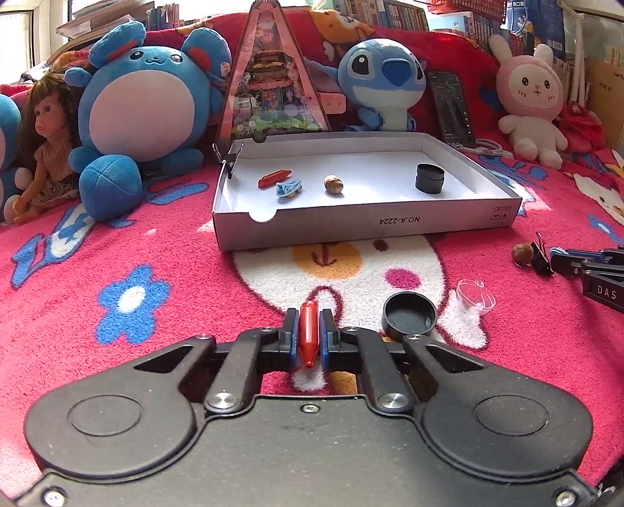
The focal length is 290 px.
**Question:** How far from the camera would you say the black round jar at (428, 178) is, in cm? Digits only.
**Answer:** 30.5

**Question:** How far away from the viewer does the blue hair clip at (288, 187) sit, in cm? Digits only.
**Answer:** 28.7

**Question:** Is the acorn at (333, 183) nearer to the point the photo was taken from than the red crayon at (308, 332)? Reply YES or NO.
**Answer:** NO

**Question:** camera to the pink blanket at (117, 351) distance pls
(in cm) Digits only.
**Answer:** 14.5

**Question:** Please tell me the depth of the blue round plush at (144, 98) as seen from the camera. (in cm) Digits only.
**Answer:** 28.7

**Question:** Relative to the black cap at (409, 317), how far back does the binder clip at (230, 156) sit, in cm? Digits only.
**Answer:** 14.4

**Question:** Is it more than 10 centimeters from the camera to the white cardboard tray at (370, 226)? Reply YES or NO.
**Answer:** YES

